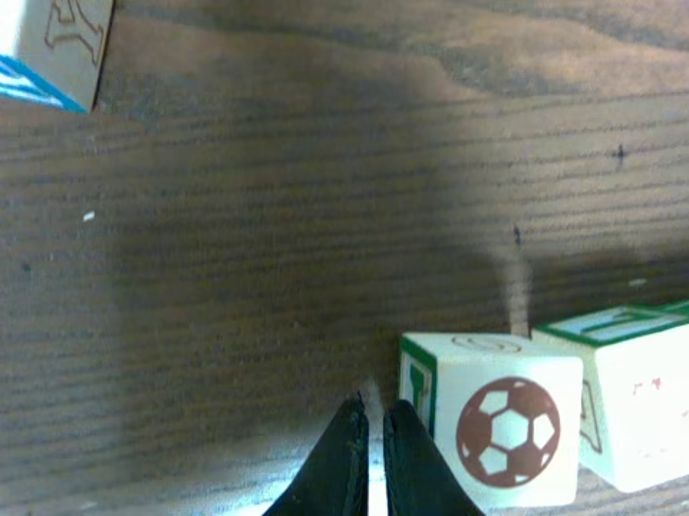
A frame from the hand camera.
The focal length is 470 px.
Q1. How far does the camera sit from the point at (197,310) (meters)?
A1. 0.108 meters

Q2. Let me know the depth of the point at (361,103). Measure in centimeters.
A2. 11.3 centimeters

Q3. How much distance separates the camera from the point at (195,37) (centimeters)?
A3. 10.8 centimeters

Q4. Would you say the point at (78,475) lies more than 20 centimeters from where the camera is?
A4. no

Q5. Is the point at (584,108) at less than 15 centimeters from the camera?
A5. yes

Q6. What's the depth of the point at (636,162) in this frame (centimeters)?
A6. 12.3 centimeters

